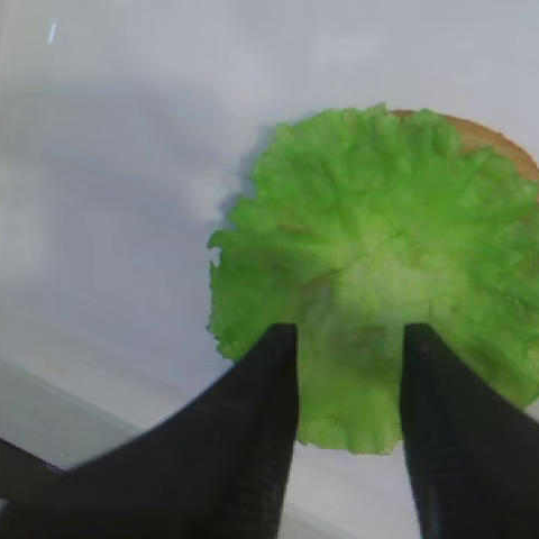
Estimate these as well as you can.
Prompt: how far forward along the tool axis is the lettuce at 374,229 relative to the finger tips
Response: Estimated 6.4 centimeters.

